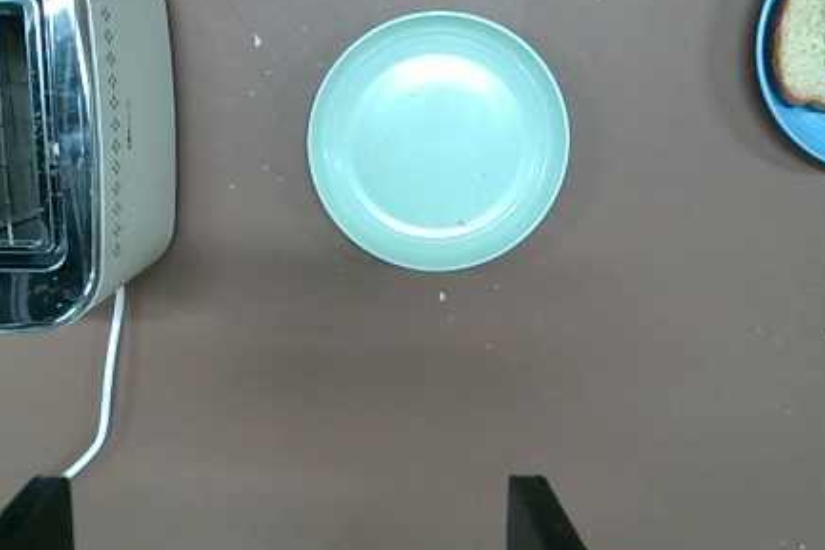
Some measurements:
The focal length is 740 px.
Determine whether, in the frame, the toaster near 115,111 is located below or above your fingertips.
above
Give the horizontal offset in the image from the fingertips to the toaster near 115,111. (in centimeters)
12.8 cm left
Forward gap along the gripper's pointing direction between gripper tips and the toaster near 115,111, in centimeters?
29.8 cm
